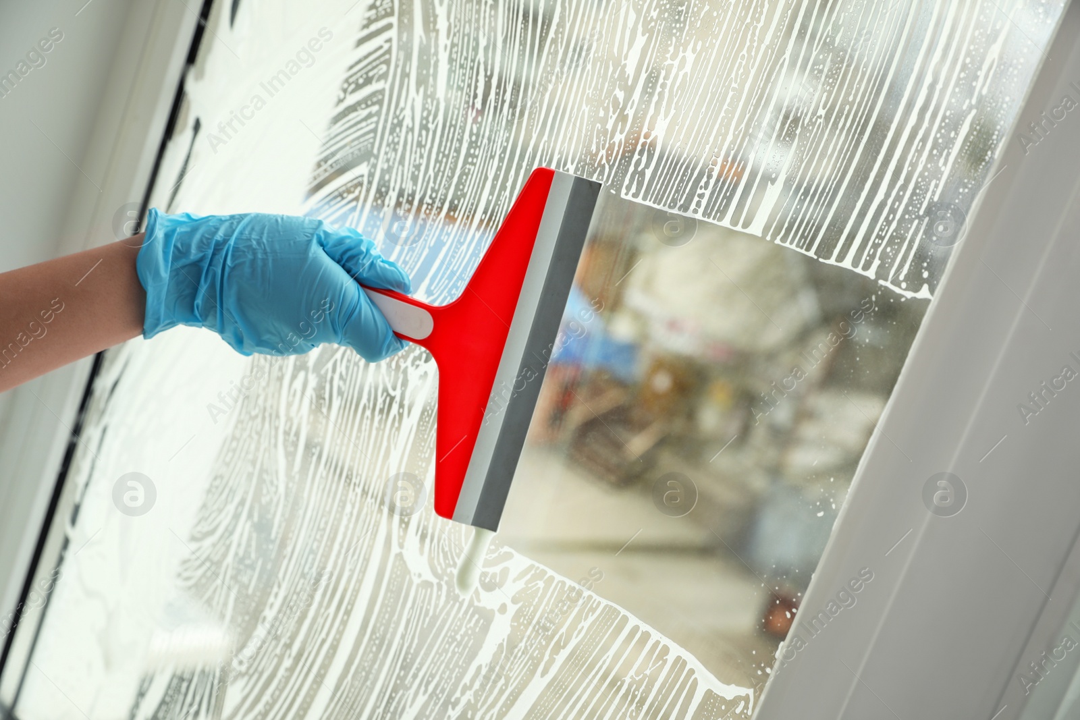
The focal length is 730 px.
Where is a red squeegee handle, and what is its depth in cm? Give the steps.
Pixel: (471, 336)
Opposite edges: (435, 511), (532, 171)
Size in pixels = sqrt((532 - 435)**2 + (511 - 171)**2) = 354 px
Real size ~ 22.3 cm
Distance = focal length * real size / size in pixels = 730 * 22.3 / 354 = 46.0 cm
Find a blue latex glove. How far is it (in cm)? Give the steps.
Pixel: (267, 282)
Opposite edges: (138, 260), (410, 291)
Size in pixels = sqrt((410 - 138)**2 + (291 - 260)**2) = 274 px
Real size ~ 18.5 cm
Distance = focal length * real size / size in pixels = 730 * 18.5 / 274 = 49.3 cm
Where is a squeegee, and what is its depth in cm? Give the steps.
Pixel: (497, 345)
Opposite edges: (458, 585), (545, 167)
Size in pixels = sqrt((545 - 458)**2 + (585 - 167)**2) = 427 px
Real size ~ 26.6 cm
Distance = focal length * real size / size in pixels = 730 * 26.6 / 427 = 45.5 cm
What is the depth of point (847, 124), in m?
0.44
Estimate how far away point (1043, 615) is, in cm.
39.2
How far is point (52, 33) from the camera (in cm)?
64.4
